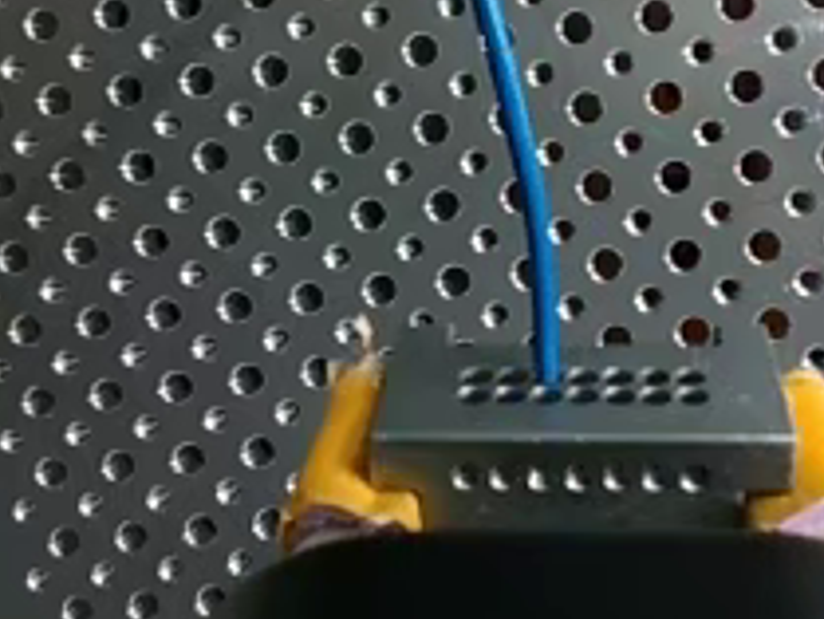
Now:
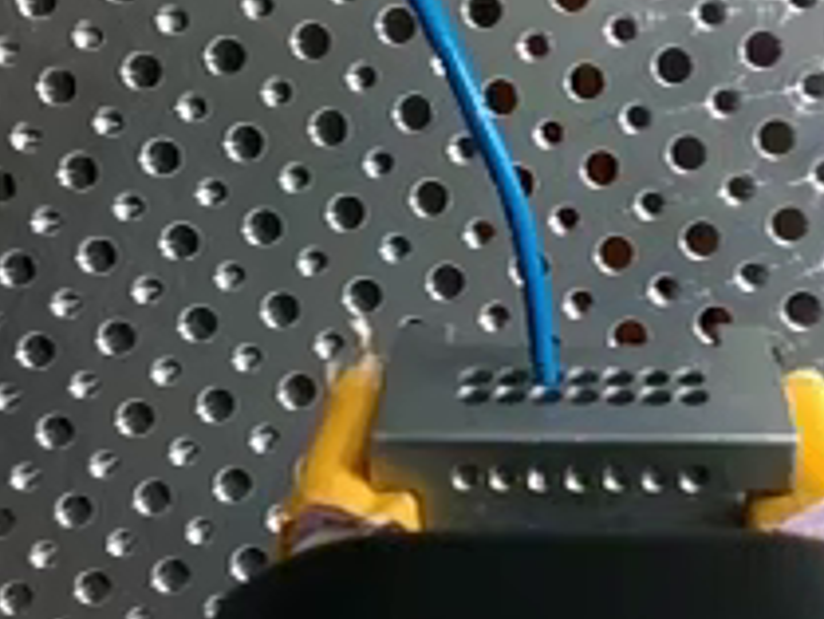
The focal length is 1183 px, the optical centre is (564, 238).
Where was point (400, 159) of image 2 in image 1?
[491, 161]
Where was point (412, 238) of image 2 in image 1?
[498, 233]
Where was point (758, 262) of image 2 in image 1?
[816, 269]
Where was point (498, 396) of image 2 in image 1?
on the gripper
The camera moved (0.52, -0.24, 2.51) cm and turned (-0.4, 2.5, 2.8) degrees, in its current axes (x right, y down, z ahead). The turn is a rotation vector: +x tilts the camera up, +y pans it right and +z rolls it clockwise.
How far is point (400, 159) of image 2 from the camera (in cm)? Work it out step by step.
Same point in image 1: (491, 161)
Lens distortion: small
With the camera's turn undone = (491, 161) rotated by (0.4, -2.5, -2.8) degrees = (435, 157)
Shift in x = 435 - 400 = 35 px
Pixels from centre = 435 - 564 = -129 px
Depth = (focal length * move right - pixels from centre * move ahead) / shift = (1183 * 0.52 - (-129) * 2.51) / 35 = (615.16 - (-323.79)) / 35 = 938.95 / 35 = 26.8 cm
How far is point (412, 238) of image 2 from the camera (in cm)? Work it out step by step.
Same point in image 1: (498, 233)
Lens distortion: small
With the camera's turn undone = (498, 233) rotated by (0.4, -2.5, -2.8) degrees = (446, 229)
Shift in x = 446 - 412 = 34 px
Pixels from centre = 446 - 564 = -118 px
Depth = (focal length * move right - pixels from centre * move ahead) / shift = (1183 * 0.52 - (-118) * 2.51) / 34 = (615.16 - (-296.18)) / 34 = 911.34 / 34 = 26.8 cm
